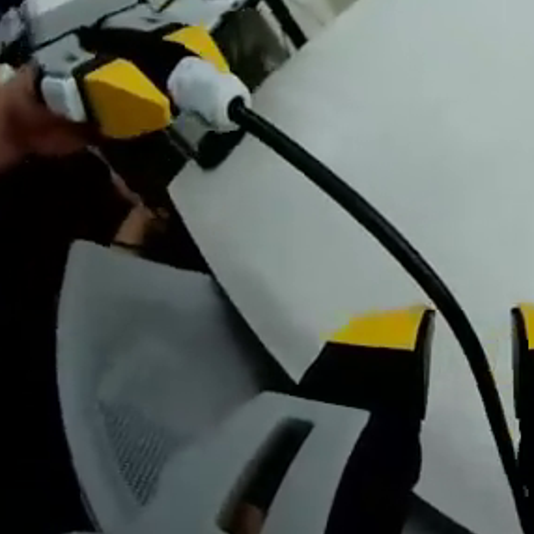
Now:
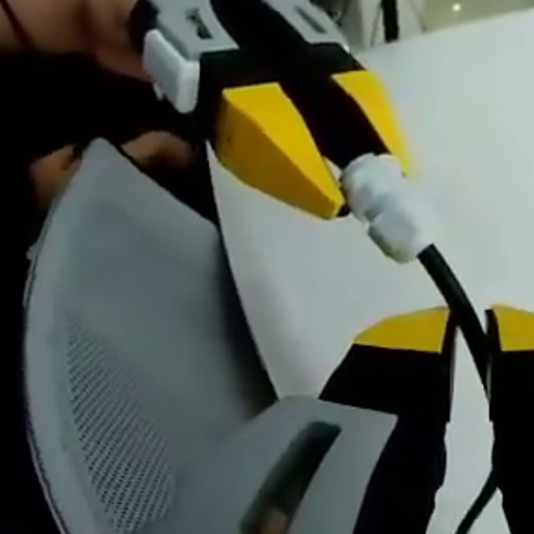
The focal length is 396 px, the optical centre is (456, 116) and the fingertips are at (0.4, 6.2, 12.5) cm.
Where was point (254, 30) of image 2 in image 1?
[108, 42]
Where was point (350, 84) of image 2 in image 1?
[176, 37]
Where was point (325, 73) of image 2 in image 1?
[159, 39]
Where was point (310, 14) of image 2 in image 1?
[153, 17]
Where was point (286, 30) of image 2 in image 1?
[133, 33]
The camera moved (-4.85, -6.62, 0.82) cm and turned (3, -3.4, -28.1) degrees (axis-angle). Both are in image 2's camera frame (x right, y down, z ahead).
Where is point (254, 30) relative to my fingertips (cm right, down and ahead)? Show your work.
Same point in image 1: (108, 42)
Lens distortion: too large to triangulate
Depth ≈ 14.6 cm
Right of the camera ≈ -8.3 cm
Down from the camera ≈ -3.6 cm
Offset = (right, down, depth) − fingertips = (-8.3, -3.6, 14.6) − (0.4, 6.2, 12.5) = (-8.7, -9.8, 2.1) cm
Between the fingers? no
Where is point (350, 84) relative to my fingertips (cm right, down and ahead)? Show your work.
Same point in image 1: (176, 37)
Lens distortion: too large to triangulate
Depth ≈ 13.8 cm
Right of the camera = (x − centre x) × depth / focal length = (350 − 456) × 13.8 / 396 = -3.7 cm
Down from the camera = (y − centre y) × depth / focal length = (84 − 116) × 13.8 / 396 = -1.1 cm
Offset = (right, down, depth) − fingertips = (-3.7, -1.1, 13.8) − (0.4, 6.2, 12.5) = (-4.1, -7.3, 1.3) cm
Between the fingers? no
